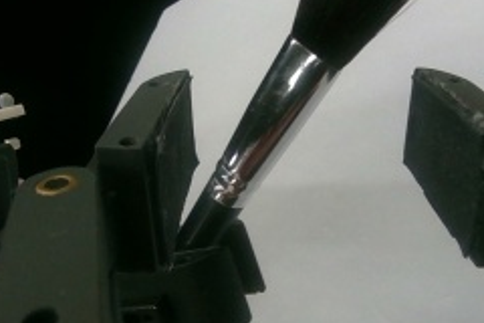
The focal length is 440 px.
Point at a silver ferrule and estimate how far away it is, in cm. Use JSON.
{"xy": [297, 79], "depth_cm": 10.4}
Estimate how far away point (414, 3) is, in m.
0.280
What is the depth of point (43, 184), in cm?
7.3
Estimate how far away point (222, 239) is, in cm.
12.1
